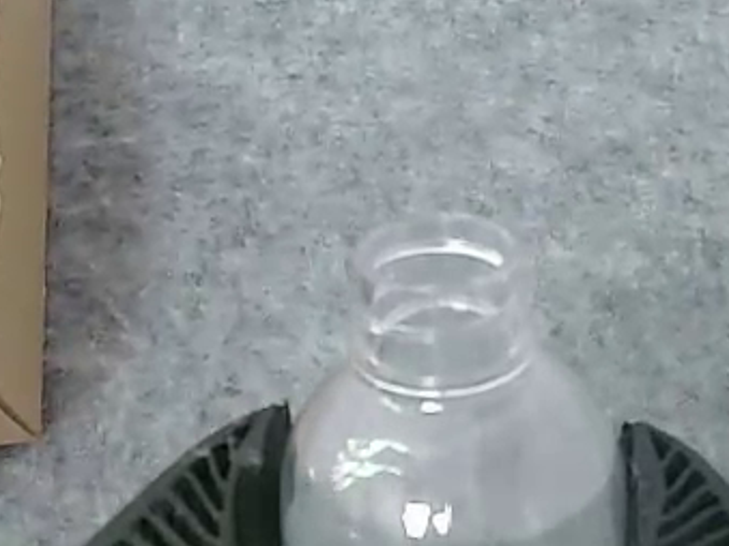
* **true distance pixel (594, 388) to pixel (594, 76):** 0.121 metres
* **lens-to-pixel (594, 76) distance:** 0.336 metres
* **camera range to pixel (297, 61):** 0.340 metres
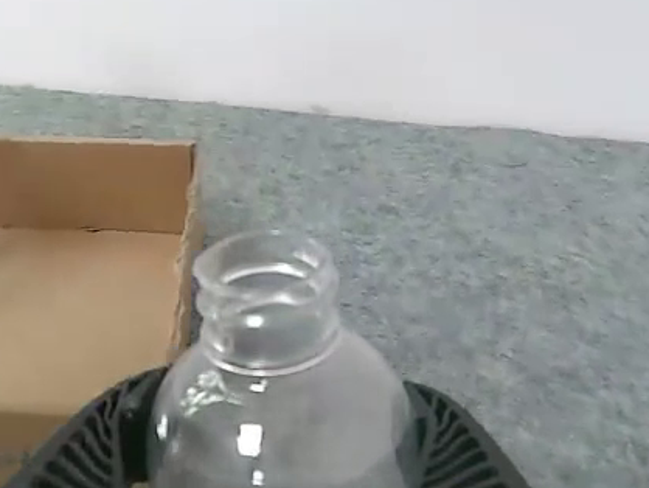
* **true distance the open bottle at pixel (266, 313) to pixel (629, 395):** 0.235 metres
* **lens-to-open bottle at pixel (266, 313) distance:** 0.104 metres
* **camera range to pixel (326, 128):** 0.429 metres
